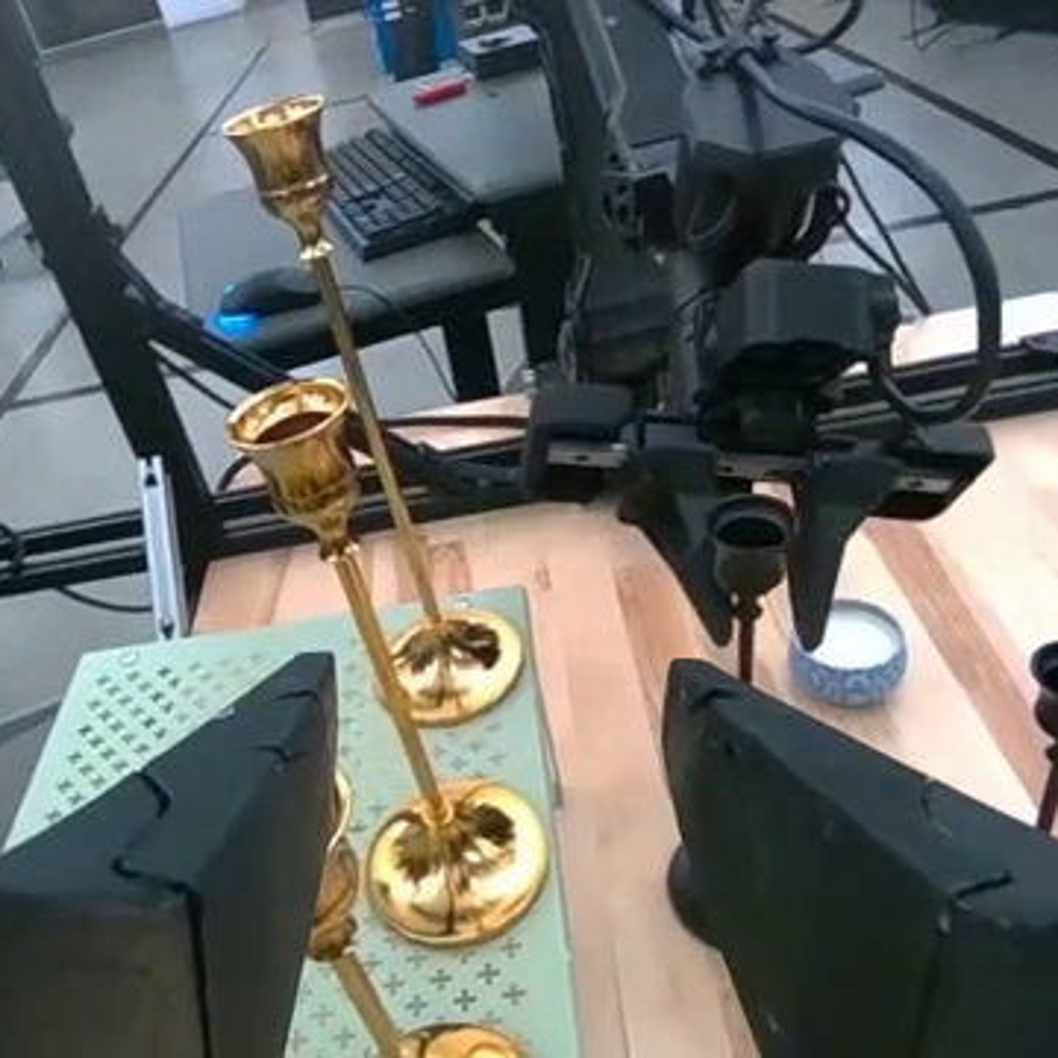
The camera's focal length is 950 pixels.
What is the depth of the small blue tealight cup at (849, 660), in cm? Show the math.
Actual span ≈ 6.3 cm
Endpoints: (849, 601), (849, 706)
Span in pixels = 706 - 601 = 105 px
Depth = focal length · actual span / span in pixels = 950 · 6.3 / 105 = 57.0 cm
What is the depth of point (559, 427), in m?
0.406
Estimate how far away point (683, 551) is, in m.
0.369
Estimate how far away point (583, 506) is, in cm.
75.0
